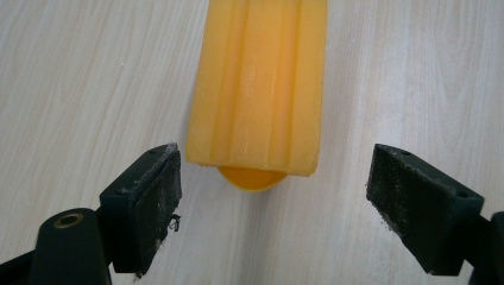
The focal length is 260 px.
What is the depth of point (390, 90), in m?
0.217
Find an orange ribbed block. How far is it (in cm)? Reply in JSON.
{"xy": [254, 125], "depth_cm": 13.6}
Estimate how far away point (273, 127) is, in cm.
13.4
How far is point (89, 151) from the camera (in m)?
0.243
